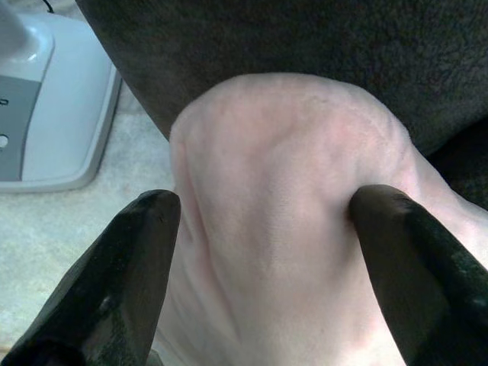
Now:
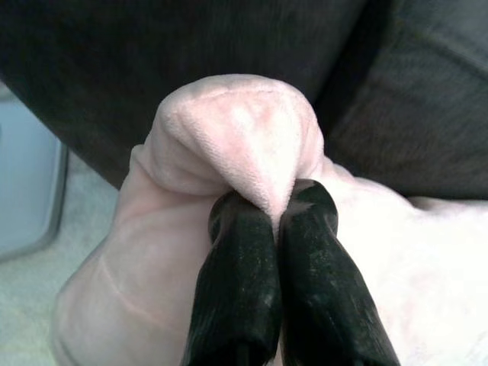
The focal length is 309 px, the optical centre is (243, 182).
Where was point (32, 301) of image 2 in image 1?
[60, 242]
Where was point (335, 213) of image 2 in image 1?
on the gripper
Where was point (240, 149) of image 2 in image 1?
moved
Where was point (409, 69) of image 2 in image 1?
out of view
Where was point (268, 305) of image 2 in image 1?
on the gripper
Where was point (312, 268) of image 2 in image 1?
on the gripper
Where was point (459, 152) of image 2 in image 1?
out of view
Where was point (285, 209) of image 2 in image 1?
moved
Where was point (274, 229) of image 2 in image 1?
moved
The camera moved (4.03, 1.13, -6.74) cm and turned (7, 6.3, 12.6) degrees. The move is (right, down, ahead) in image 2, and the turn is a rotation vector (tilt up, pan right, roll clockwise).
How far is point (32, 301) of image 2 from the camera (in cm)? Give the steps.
In image 1: (60, 242)
Lens distortion: small
With the camera's turn undone = (60, 242) rotated by (-7, -6.3, -12.6) degrees = (26, 336)
Parallax in y = 336 - 301 = 35 px
Pixels from centre = 336 - 182 = 154 px
Depth = (focal length * move down - pixels from centre * move ahead) / parallax = (309 * 1.13 - 154 * (-6.74)) / 35 = (349.17 - (-1037.96)) / 35 = 1387.13 / 35 = 39.6 cm
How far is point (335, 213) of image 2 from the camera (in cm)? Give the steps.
In image 1: it moves with the camera, so can't triangulate
Depth by eye ≈ 7.7 cm
